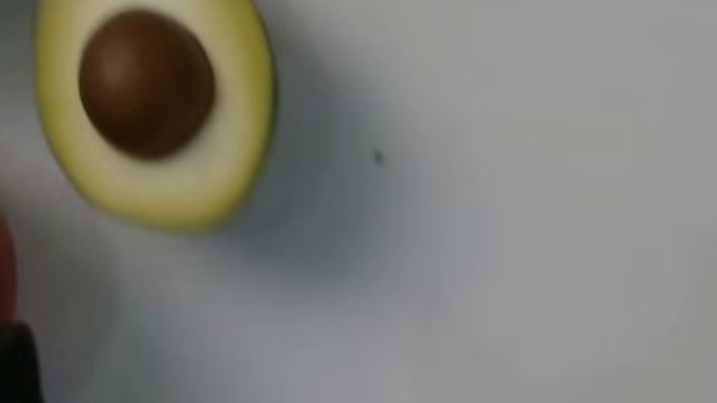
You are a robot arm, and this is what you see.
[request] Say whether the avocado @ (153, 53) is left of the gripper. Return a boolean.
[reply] true
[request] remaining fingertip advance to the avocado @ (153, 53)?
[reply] 12.1 centimeters from the fingertips.
